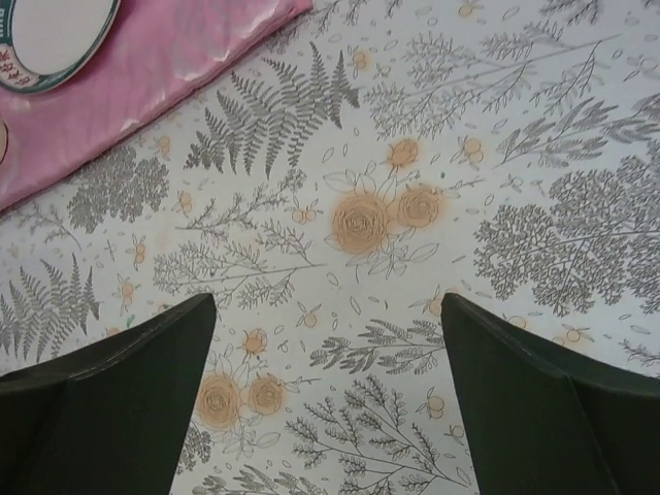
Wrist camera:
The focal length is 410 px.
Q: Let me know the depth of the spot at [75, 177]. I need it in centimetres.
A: Around 38.6cm
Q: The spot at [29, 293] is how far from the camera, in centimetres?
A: Around 39.1cm
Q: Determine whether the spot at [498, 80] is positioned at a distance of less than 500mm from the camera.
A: Yes
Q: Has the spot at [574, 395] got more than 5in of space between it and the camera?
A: No
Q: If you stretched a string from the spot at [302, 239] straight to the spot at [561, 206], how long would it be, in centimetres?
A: Around 17.0cm
